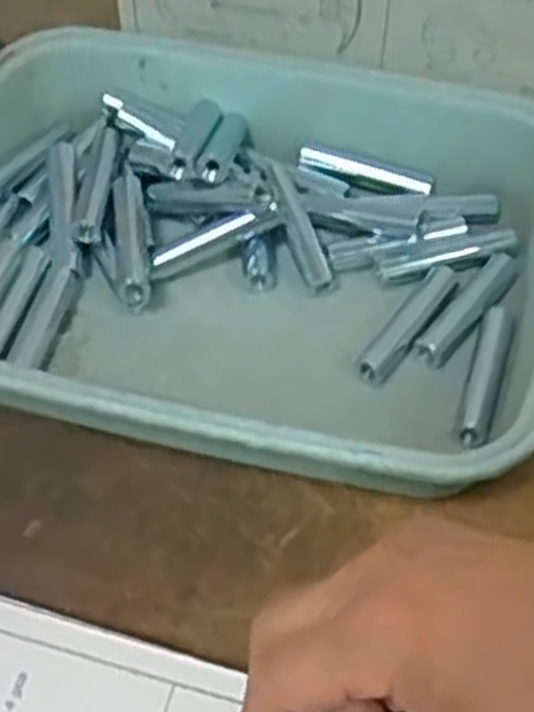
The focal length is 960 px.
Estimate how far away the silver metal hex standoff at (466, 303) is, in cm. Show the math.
Endpoints: (513, 258), (424, 358)
Actual size ≈ 6.5 cm
Size in the image = √((513 - 424)² + (358 - 258)²) = 134 px
Depth = focal length × actual size / size in the image = 960 × 6.5 / 134 = 46.6 cm
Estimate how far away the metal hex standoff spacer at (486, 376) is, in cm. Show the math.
Endpoints: (501, 305), (468, 447)
Actual size ≈ 6.7 cm
Size in the image = √((501 - 468)² + (447 - 305)²) = 146 px
Depth = focal length × actual size / size in the image = 960 × 6.7 / 146 = 44.1 cm
